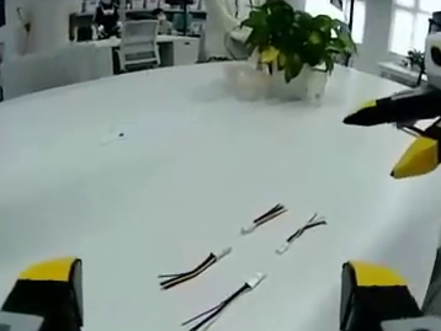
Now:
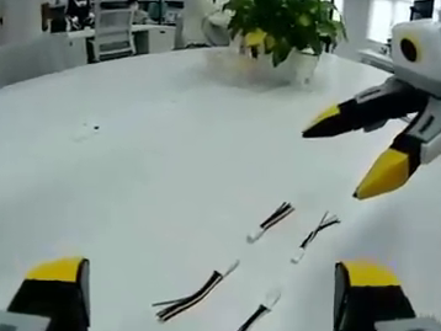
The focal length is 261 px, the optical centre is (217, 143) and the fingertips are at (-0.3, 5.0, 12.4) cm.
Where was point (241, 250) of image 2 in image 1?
[234, 240]
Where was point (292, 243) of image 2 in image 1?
[279, 237]
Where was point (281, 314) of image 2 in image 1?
[264, 292]
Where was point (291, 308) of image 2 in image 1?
[273, 288]
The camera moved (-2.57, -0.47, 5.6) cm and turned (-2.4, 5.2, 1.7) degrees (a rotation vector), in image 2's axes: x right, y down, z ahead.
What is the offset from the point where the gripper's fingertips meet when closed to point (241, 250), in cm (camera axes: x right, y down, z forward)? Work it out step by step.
In image 1: (234, 240)
Lens distortion: small
With the camera's turn undone = (234, 240) rotated by (2.4, -5.2, -1.7) degrees = (213, 227)
Disparity in x = 213 - 241 = -28 px
Pixels from centre = 213 - 217 = -4 px
Depth = (focal length · move right - pixels from centre · move ahead) / disparity = (261 · (-2.57) - (-4) · 5.6) / (-28) = (-670.77 - (-22.4)) / (-28) = -648.37 / (-28) = 23.2 cm
Right of the camera ≈ 2.3 cm
Down from the camera ≈ 10.2 cm
Offset = (right, down, depth) - fingertips = (2.3, 10.2, 23.2) - (-0.3, 5.0, 12.4) = (2.6, 5.2, 10.8) cm
Between the fingers? no
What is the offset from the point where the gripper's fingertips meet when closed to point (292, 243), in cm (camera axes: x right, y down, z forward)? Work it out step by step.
In image 1: (279, 237)
Lens distortion: large, but it has little effect on this depth
With the camera's turn undone = (279, 237) rotated by (2.4, -5.2, -1.7) degrees = (256, 222)
Disparity in x = 256 - 292 = -36 px
Pixels from centre = 256 - 217 = 39 px
Depth = (focal length · move right - pixels from centre · move ahead) / disparity = (261 · (-2.57) - 39 · 5.6) / (-36) = (-670.77 - 218.4) / (-36) = -889.17 / (-36) = 24.7 cm
Right of the camera ≈ 7.7 cm
Down from the camera ≈ 10.3 cm
Offset = (right, down, depth) - fingertips = (7.7, 10.3, 24.7) - (-0.3, 5.0, 12.4) = (8.0, 5.3, 12.3) cm
Between the fingers? no
